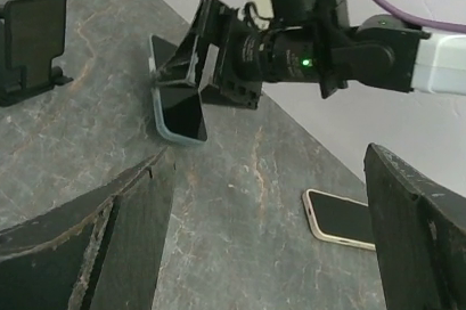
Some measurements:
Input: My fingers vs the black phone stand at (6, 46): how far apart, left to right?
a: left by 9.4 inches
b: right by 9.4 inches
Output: a
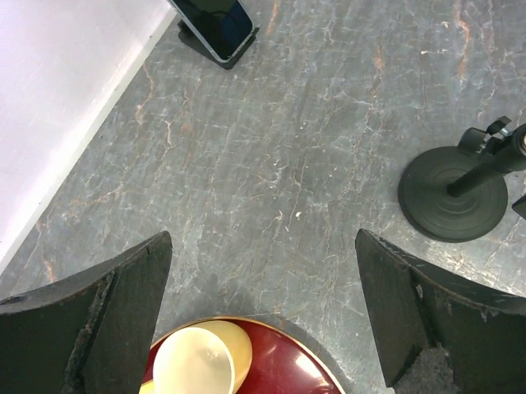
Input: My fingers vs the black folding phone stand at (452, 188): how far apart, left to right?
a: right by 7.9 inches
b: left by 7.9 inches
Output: a
